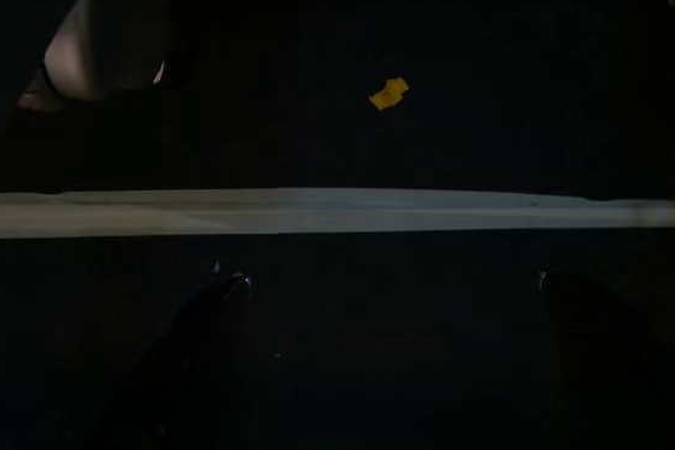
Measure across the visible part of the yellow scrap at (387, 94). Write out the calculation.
Physical size ≈ 4.3 cm
Opposite edges: (375, 107), (404, 80)
Size in the image = √((404 − 375)² + (107 − 80)²) = 40 px
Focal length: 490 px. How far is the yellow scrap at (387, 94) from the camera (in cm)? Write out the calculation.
Distance = focal length × physical size / size in the image = 490 × 4.3 / 40 = 52.7 cm
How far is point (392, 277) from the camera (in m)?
0.648
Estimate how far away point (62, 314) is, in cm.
58.6
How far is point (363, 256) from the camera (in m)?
0.629
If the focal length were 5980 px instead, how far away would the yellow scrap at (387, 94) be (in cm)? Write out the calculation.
Distance = focal length × physical size / size in the image = 5980 × 4.3 / 40 = 642.9 cm
